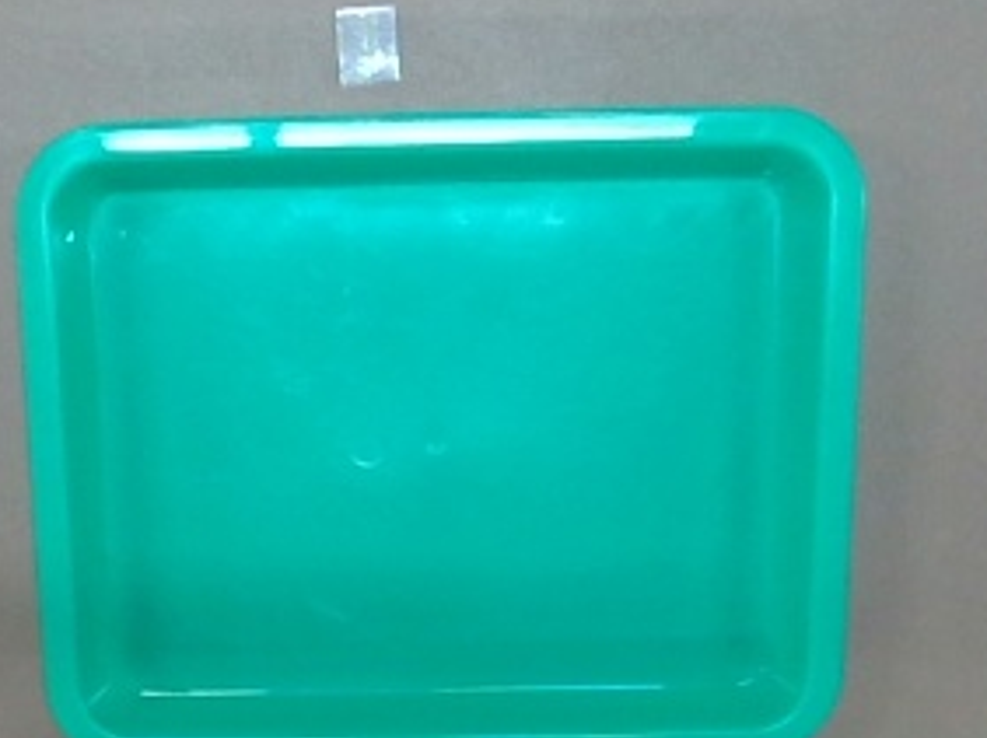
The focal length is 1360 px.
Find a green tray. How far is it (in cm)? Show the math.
Pixel: (446, 424)
Edges: (32, 448), (851, 432)
Size in the image = √((851 − 32)² + (448 − 432)²) = 819 px
Physical size ≈ 33.3 cm
Depth = focal length × physical size ÷ size in the image = 1360 × 33.3 ÷ 819 = 55.3 cm
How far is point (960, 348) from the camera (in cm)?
56.5
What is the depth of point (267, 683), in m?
0.604
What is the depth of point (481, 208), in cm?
55.8
